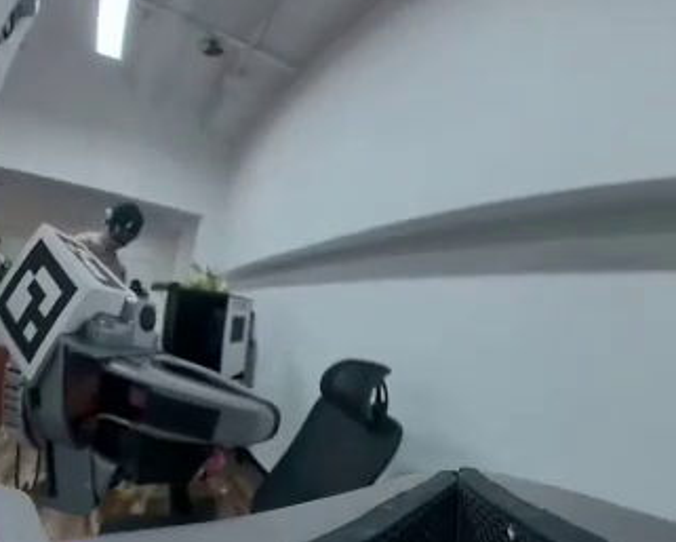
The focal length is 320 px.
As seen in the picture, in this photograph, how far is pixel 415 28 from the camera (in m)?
1.26

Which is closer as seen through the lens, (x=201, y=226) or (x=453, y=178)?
(x=453, y=178)

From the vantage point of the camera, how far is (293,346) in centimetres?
188.5

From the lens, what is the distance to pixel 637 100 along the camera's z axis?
457 mm

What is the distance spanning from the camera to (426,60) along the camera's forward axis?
1136mm

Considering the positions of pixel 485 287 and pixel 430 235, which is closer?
pixel 485 287

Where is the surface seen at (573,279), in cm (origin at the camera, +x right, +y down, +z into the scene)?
(56.7, 0.5, 63.4)

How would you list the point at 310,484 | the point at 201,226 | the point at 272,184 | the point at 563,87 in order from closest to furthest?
the point at 563,87 < the point at 310,484 < the point at 272,184 < the point at 201,226

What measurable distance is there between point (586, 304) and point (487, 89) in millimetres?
698

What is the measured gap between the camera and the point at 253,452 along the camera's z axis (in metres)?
2.32

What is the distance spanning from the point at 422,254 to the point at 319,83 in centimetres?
156.6

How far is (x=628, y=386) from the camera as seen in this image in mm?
465

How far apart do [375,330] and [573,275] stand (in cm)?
79.8

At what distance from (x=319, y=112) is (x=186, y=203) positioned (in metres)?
2.41

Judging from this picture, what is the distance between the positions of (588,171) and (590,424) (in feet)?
1.96

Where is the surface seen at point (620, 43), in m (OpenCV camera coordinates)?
(0.610, -0.601, 0.498)

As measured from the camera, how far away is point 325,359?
5.140 feet

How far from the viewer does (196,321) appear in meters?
1.46

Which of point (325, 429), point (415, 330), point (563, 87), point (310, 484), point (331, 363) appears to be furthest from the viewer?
point (331, 363)

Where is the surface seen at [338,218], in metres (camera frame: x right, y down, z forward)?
(-0.004, -0.227, 1.418)

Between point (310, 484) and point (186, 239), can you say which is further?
point (186, 239)

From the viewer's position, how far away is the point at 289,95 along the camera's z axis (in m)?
2.56

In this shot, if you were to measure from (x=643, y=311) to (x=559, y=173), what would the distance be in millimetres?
374
